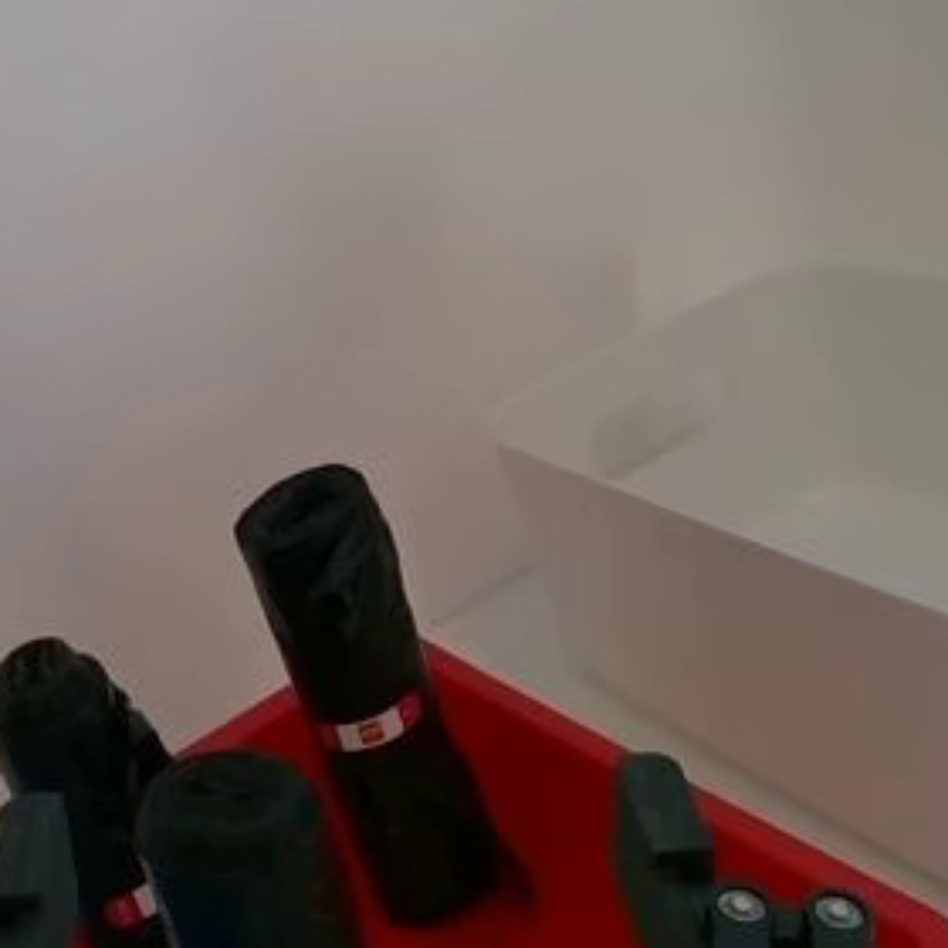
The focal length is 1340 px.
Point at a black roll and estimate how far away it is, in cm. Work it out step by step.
Position in the image: (316, 536)
Edge pixels: (312, 718), (429, 673)
Size in pixels = sqrt((429 - 312)**2 + (718 - 673)**2) = 125 px
Actual size ~ 3.9 cm
Depth = focal length * actual size / size in pixels = 1340 * 3.9 / 125 = 41.8 cm
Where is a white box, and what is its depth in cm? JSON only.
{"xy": [780, 492], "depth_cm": 61.4}
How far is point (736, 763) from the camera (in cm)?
47.4
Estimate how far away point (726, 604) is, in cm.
43.2
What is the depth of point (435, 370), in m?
0.606
